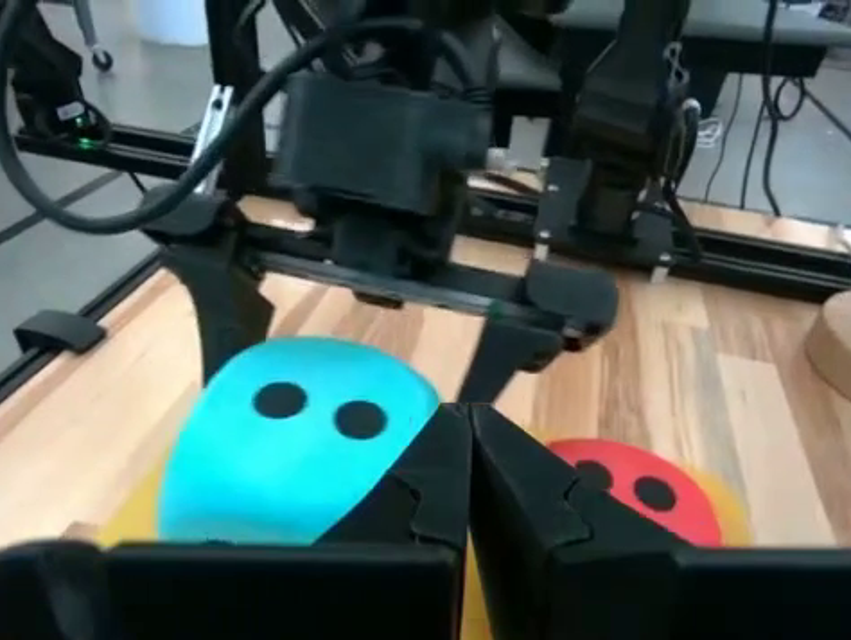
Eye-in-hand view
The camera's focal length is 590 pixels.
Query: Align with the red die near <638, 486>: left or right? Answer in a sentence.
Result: From the hand's current position, the red die near <638, 486> is to the right.
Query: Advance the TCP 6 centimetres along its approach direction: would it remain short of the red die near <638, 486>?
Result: yes
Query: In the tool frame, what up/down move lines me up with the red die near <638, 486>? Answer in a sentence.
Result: The up/down move of the end effector in its own frame that lines it up with the red die near <638, 486> is 9.1 centimetres down.
